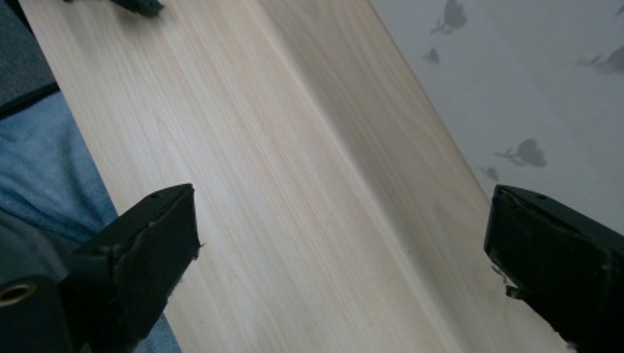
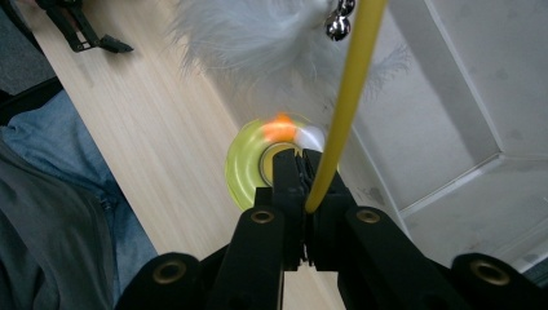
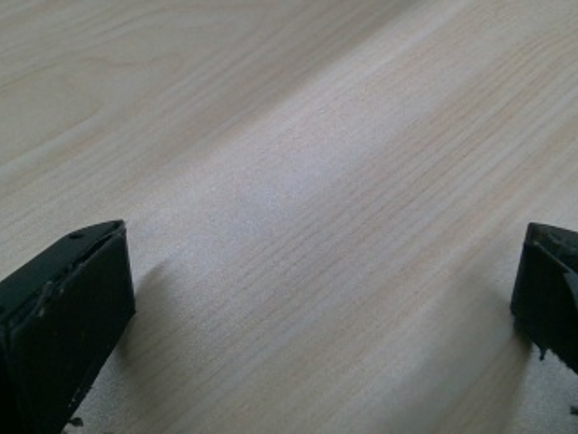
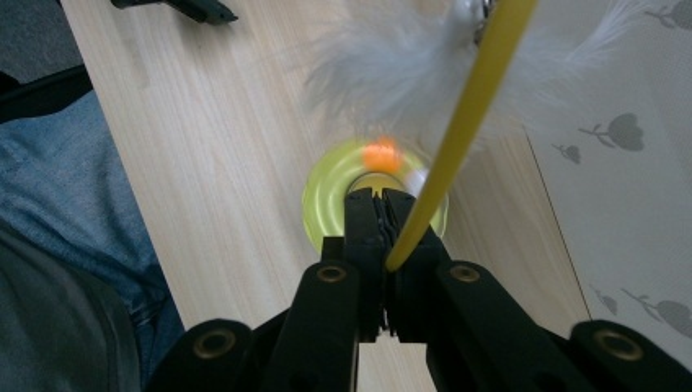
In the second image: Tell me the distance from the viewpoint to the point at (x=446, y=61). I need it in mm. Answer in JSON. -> {"result_mm": 437}
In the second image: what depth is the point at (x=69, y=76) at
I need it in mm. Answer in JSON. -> {"result_mm": 416}
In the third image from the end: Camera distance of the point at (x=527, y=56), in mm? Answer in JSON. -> {"result_mm": 349}
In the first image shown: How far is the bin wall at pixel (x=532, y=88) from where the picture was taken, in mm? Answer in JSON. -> {"result_mm": 166}
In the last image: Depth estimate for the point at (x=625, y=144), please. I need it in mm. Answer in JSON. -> {"result_mm": 167}
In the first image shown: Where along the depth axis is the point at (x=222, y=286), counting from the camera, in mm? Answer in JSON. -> {"result_mm": 262}
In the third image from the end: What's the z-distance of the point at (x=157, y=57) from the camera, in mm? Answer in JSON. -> {"result_mm": 423}
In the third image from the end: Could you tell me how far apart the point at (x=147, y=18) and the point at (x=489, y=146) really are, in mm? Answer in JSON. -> {"result_mm": 565}
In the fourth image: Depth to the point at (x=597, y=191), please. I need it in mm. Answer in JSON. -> {"result_mm": 196}
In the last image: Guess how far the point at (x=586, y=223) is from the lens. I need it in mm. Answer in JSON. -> {"result_mm": 216}
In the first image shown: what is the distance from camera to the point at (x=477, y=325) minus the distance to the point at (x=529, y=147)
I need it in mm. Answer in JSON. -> {"result_mm": 67}
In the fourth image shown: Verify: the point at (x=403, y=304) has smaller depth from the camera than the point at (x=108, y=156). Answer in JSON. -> {"result": true}
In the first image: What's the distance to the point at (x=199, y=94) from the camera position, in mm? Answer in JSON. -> {"result_mm": 285}
